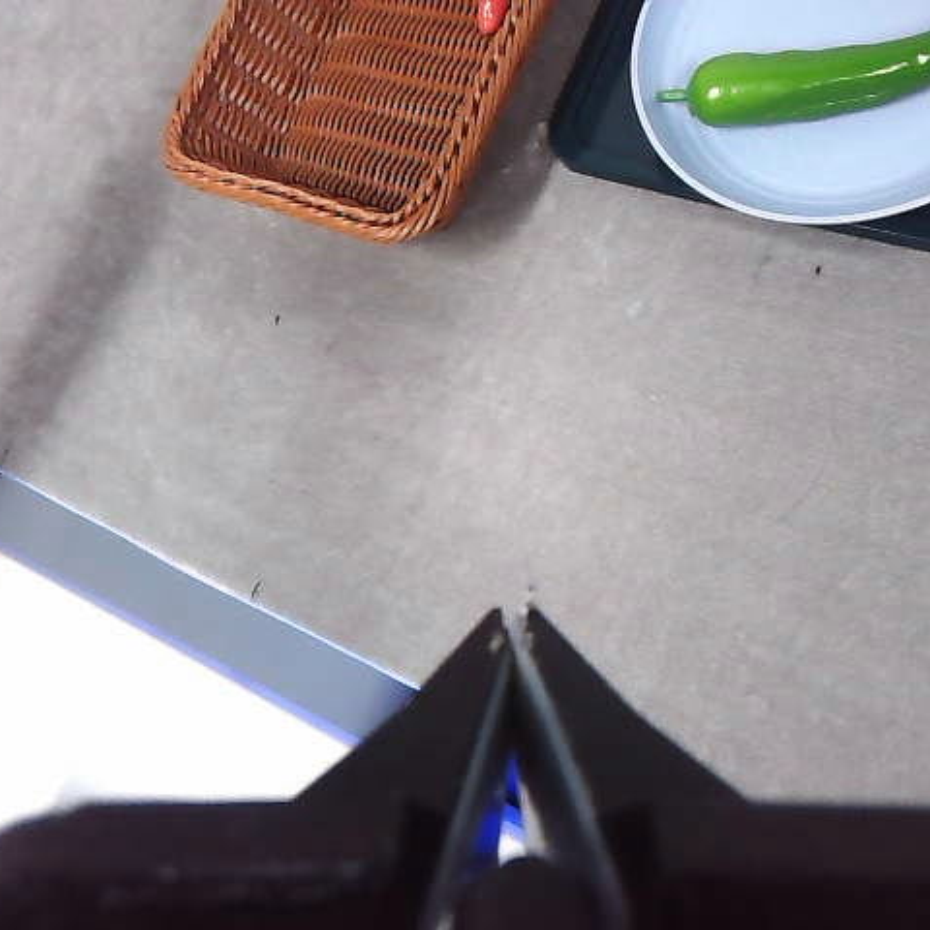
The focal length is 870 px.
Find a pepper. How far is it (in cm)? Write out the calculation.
Location: (837, 74)
Endpoints: (841, 46), (853, 111)
Size in the image = √((853 - 841)² + (111 - 46)²) = 66 px
Actual size ≈ 2.9 cm
Distance = focal length × actual size / size in the image = 870 × 2.9 / 66 = 38.2 cm
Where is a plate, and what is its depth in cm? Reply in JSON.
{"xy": [886, 163], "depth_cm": 40.2}
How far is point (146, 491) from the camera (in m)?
0.520
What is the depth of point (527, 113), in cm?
48.5
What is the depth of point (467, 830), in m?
0.085
